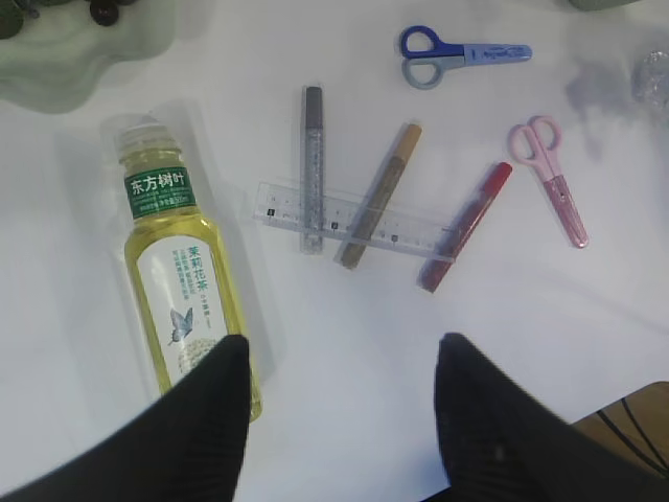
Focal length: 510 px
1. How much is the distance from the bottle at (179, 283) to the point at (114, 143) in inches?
About 4.9 inches.
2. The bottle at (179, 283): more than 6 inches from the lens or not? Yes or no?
Yes.
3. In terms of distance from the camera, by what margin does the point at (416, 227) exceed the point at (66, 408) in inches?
About 2.4 inches.
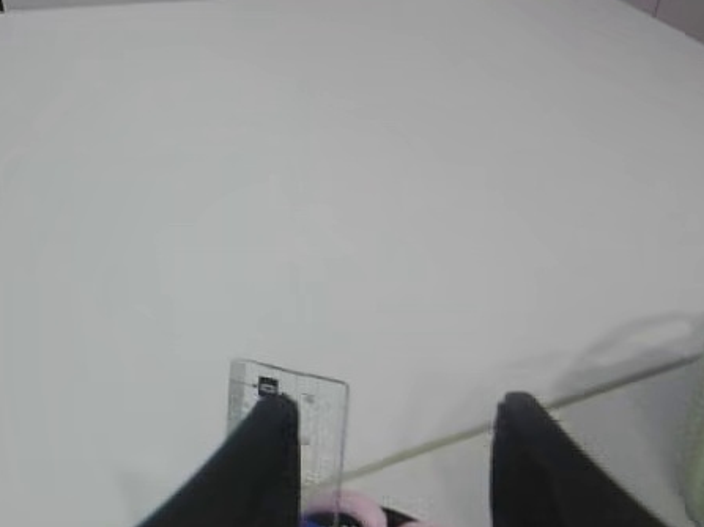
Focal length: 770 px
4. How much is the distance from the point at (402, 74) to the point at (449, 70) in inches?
About 1.8 inches.
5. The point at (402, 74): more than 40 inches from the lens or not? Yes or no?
No.
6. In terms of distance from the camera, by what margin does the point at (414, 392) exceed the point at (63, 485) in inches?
About 1.9 inches.
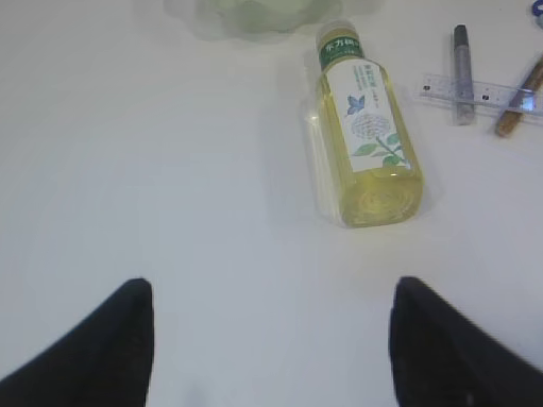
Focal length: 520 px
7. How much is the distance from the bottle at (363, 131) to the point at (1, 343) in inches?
About 12.0 inches.
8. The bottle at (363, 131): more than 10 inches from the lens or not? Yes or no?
Yes.
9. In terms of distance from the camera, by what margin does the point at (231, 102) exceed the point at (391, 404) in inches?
About 6.6 inches.
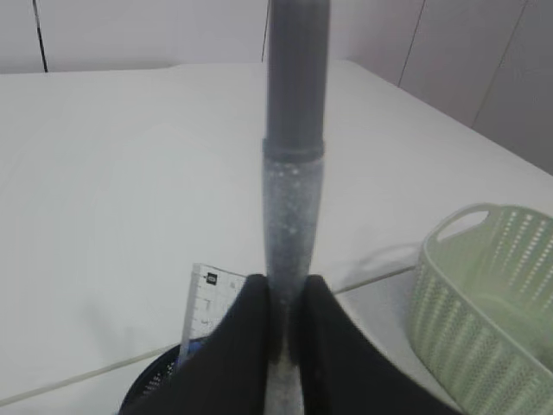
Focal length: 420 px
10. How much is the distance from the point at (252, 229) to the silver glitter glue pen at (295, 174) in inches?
About 13.5 inches.
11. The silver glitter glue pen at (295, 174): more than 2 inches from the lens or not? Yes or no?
Yes.
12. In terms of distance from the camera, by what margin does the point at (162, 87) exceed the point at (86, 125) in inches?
About 5.3 inches.
